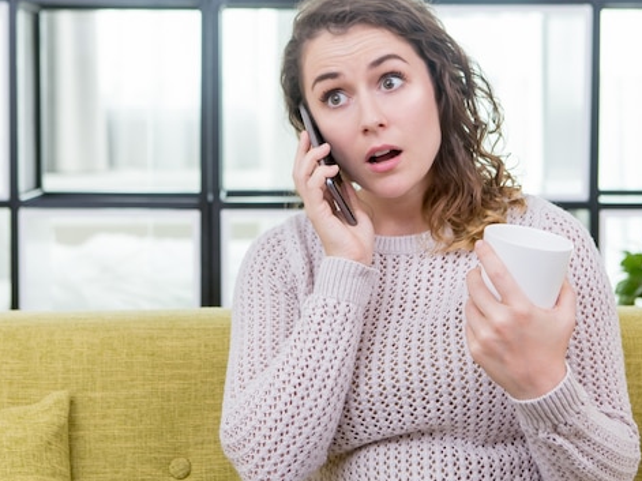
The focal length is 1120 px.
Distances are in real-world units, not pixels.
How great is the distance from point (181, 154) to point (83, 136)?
208mm

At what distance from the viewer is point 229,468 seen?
179 cm

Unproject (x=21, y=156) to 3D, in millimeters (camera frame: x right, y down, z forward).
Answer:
(-588, -166, 2177)

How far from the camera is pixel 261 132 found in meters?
2.33

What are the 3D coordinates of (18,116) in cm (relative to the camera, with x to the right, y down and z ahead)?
(-59, -24, 215)

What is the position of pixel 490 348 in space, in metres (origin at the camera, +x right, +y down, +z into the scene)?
(0.19, 0.12, 1.28)

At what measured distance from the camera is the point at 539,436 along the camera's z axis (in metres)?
1.38

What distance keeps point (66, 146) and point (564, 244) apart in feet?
4.63

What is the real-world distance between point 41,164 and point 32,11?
0.31m

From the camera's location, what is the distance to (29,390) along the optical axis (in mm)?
1776

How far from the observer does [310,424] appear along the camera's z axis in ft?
4.74

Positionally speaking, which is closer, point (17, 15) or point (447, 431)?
point (447, 431)

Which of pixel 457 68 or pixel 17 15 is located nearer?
pixel 457 68

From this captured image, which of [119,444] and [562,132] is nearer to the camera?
[119,444]

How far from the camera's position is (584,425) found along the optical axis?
137 cm

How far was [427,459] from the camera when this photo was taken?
1503 millimetres

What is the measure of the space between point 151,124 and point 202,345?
686 millimetres

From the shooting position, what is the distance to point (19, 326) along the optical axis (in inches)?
71.9

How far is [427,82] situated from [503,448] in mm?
511

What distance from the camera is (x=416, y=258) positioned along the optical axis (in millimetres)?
1620

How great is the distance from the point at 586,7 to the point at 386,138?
2.84 ft
